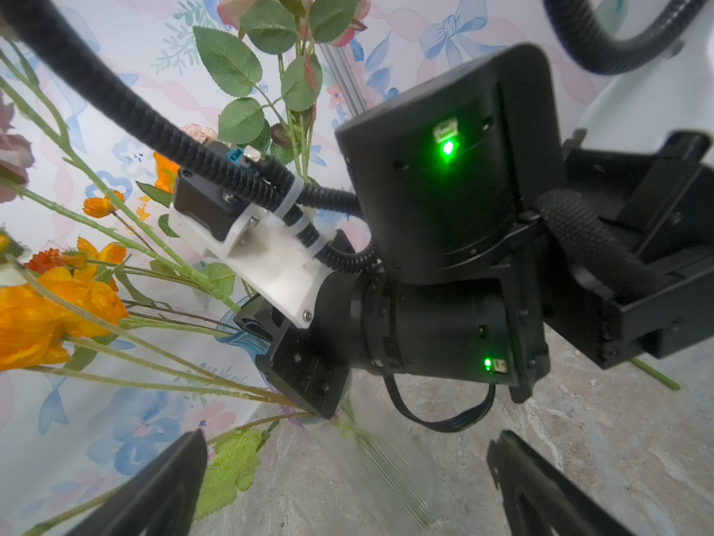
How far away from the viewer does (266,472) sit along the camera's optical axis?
0.485 metres

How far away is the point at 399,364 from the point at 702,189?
0.127m

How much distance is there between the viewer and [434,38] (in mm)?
639

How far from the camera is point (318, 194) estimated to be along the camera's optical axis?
4.88 inches

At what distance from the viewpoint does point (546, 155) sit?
0.316ft

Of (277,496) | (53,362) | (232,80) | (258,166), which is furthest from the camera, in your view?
(277,496)

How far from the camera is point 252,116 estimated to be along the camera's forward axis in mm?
251

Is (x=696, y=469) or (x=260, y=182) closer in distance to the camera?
(x=260, y=182)

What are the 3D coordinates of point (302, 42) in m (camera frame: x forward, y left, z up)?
(0.239, 0.043, 0.165)

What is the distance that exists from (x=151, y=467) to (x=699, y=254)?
0.182 metres

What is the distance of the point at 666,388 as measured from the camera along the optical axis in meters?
0.319

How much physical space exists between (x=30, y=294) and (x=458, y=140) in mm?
232

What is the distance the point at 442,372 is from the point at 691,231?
4.00 inches

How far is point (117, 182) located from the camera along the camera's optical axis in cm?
49.8

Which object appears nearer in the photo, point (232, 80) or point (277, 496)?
point (232, 80)

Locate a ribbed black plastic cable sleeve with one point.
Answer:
[167, 134]

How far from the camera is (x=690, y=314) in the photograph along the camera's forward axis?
4.25 inches

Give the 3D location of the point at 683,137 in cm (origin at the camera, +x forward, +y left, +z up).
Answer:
(11.4, -11.8, 4.4)
